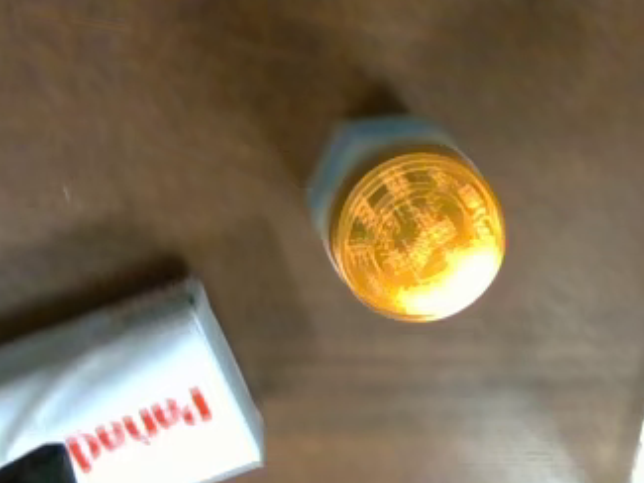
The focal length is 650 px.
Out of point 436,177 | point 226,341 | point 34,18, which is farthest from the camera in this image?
point 226,341

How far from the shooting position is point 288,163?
18.9 centimetres

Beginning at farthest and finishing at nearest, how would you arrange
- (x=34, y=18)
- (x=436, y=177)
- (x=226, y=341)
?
(x=226, y=341) > (x=34, y=18) > (x=436, y=177)

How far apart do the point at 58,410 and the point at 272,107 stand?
9.8cm

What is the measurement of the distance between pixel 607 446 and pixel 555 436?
0.022 metres

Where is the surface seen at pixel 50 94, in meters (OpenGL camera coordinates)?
(-0.072, 0.039, -0.180)

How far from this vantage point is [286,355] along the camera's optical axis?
8.17 inches

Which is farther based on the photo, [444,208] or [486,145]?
[486,145]

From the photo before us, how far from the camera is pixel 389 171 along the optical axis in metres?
0.137

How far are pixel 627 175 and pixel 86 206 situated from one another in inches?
6.51

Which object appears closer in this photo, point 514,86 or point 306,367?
point 514,86

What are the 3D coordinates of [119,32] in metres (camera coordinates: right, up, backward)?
(-0.053, 0.055, -0.177)

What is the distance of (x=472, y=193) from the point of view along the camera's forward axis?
0.140m

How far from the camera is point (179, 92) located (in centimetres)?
18.2

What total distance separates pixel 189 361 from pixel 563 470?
14.7cm

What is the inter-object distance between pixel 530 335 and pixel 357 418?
0.065 m

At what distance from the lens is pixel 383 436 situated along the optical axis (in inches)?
8.64

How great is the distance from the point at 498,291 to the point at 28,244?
0.142 meters

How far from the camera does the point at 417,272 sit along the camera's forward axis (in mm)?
143

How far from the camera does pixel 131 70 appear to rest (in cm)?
18.0

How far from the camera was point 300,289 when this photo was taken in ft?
0.661

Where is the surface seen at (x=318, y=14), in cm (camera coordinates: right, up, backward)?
(-0.1, 6.2, -17.8)

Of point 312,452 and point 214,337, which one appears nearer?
point 214,337
